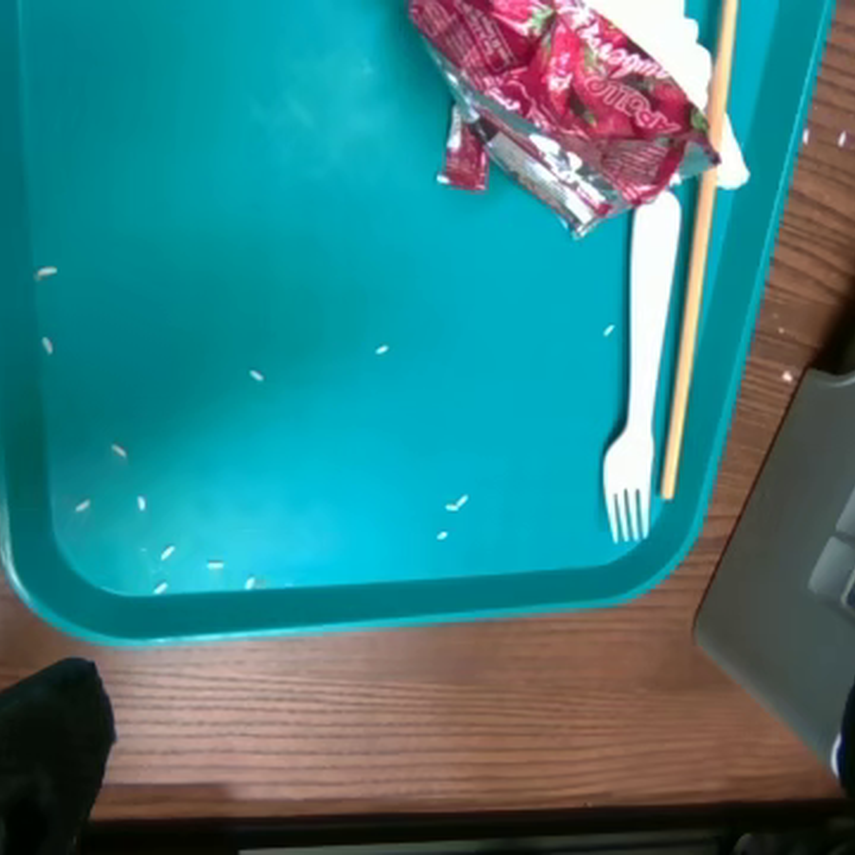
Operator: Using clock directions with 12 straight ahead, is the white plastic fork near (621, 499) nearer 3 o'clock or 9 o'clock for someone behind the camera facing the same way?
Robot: 3 o'clock
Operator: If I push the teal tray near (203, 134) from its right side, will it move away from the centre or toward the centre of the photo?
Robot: away from the centre
